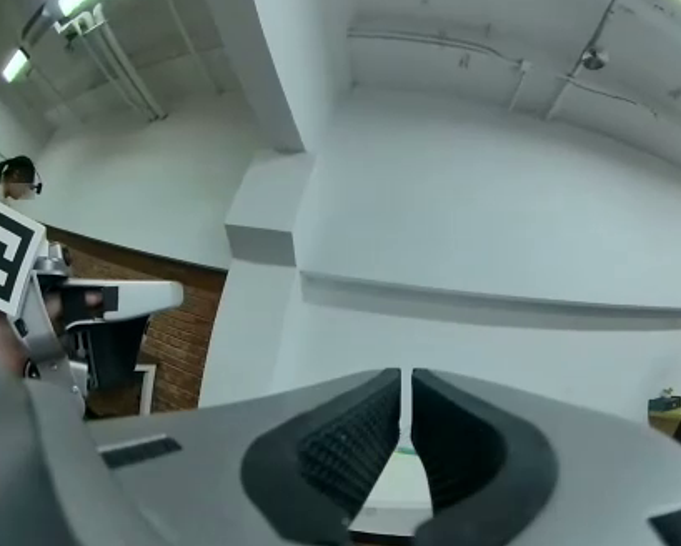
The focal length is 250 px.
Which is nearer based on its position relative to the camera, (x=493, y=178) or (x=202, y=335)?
(x=493, y=178)

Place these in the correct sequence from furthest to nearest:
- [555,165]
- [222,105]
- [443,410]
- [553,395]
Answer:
[222,105]
[555,165]
[553,395]
[443,410]

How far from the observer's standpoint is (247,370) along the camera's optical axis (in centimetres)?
125.9

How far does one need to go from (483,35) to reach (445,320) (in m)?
2.069

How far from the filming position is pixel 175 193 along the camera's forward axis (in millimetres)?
1816

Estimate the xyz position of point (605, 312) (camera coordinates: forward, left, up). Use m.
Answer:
(1.075, -1.683, -0.325)

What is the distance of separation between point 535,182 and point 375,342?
4.774 feet

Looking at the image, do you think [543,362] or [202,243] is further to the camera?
[202,243]

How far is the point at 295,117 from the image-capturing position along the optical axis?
118.4 centimetres

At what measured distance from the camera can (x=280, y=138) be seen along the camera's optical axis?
1.349 metres

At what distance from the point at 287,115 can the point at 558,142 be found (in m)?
1.973

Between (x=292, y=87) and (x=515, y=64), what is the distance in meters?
1.532

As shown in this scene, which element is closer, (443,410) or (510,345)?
(443,410)

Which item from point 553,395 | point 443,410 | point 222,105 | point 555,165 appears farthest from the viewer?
point 222,105

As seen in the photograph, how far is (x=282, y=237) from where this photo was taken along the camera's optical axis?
1.286m

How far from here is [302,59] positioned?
3.469 feet

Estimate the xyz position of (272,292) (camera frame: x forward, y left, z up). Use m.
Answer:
(1.351, 0.358, -0.102)

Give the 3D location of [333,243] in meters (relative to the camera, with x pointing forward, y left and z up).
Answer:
(1.387, 0.039, 0.158)

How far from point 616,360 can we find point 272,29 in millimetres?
2613

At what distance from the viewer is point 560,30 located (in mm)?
827

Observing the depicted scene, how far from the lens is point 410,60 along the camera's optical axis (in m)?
1.441

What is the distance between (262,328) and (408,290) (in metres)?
0.804

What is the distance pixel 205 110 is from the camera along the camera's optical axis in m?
2.099
